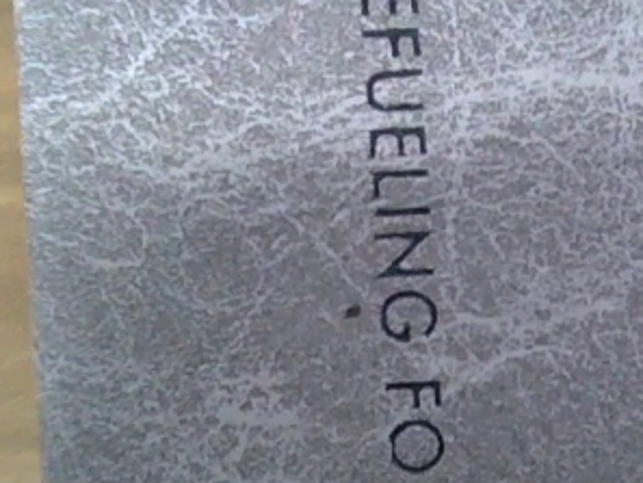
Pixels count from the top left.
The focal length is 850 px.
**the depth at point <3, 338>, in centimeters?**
11.4 cm.

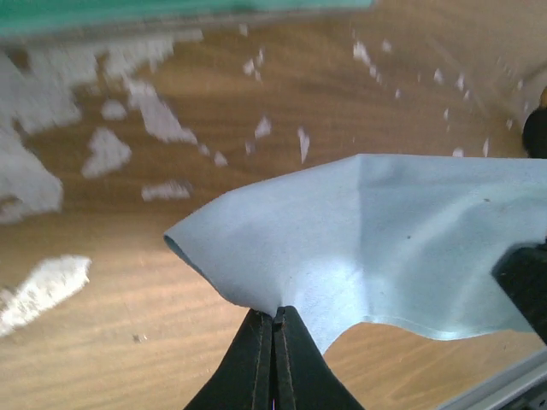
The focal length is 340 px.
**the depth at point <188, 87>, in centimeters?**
13.2 cm.

